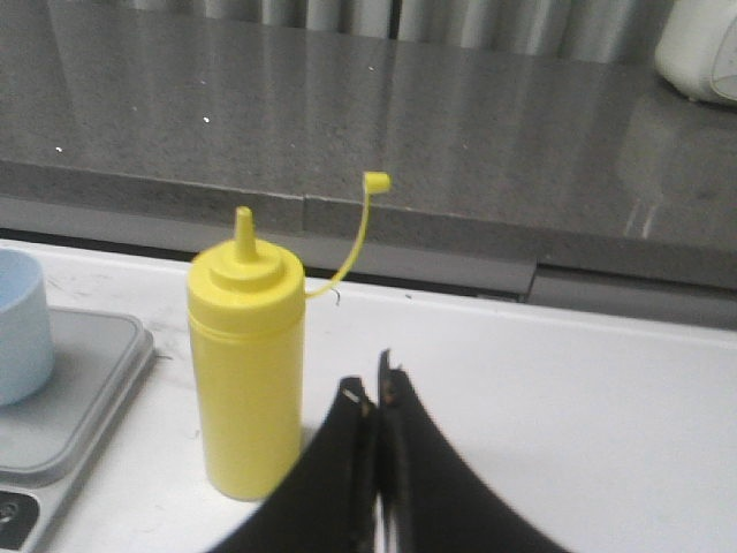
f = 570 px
Tell me how far into the scene the spot at <158, 339> sits, measured from the camera. In inches, please. Round it. Don't use digits.

nineteen inches

Is the spot at <16, 371> nearer to the point the photo was taken from than the spot at <206, 207>?

yes

The spot at <645, 254> from the spot at <123, 236>, distance in inches? Round it. Don't use digits.

nineteen inches

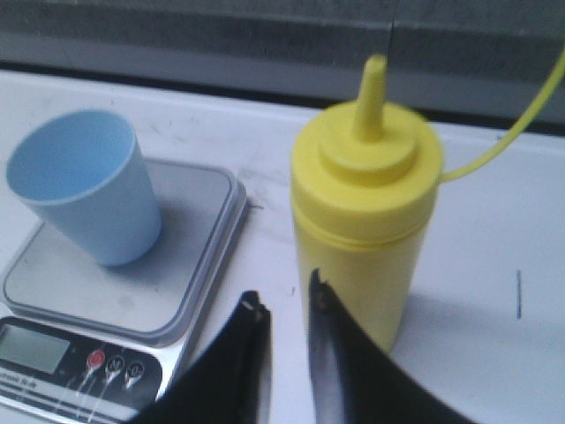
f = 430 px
Tell me how far into the scene the spot at <130, 81> sits, measured from the camera. In inches, please. Round it. Don't use digits.

twenty inches

The spot at <348, 259> from the spot at <482, 45>, distance in inches? Round it. Don't use digits.

eleven inches

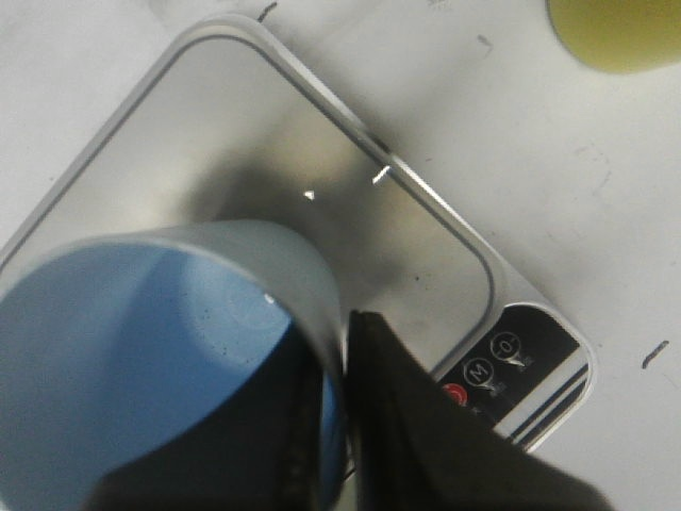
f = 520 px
Tell me how far into the scene the spot at <605, 270> sits, measured from the camera. In inches, please. Round it. Don't use digits.

eight inches

The spot at <374, 233> from the spot at <429, 363>, distance in inches? Round it. Don't use digits.

two inches

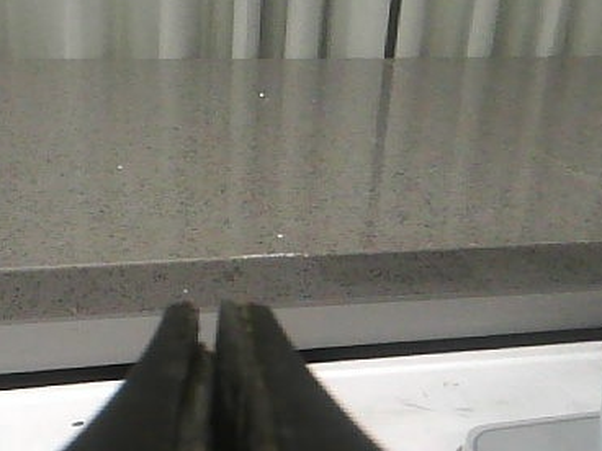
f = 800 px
Tell me how far into the scene the spot at <267, 147> sits, measured from the camera. In inches, please. Round it. Don't use digits.

thirty-one inches

The spot at <467, 301> from the spot at <267, 147>, distance in inches? Round it. Don't use digits.

ten inches

